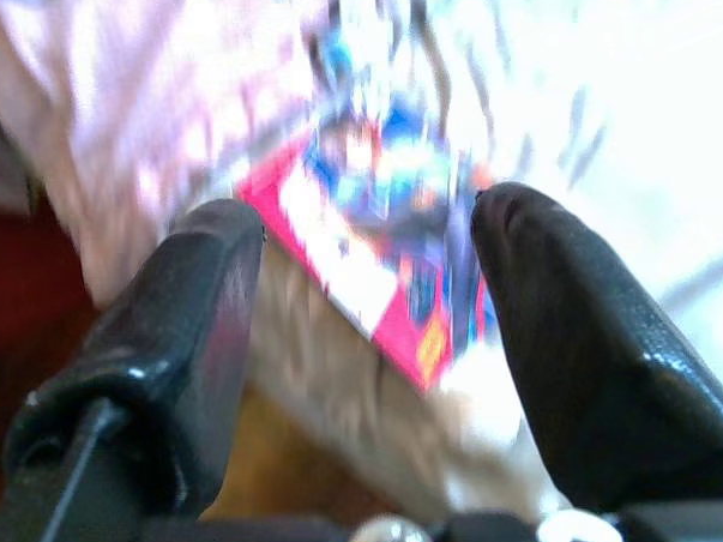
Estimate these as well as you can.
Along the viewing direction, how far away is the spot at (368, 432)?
Its depth is about 33.6 cm.

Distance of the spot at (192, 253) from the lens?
6.6 cm or so.

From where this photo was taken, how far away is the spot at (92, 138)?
39.7 cm.

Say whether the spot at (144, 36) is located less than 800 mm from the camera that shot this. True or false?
true

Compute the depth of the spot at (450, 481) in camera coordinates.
Depth: 31.4 cm.

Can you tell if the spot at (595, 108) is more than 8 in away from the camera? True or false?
true

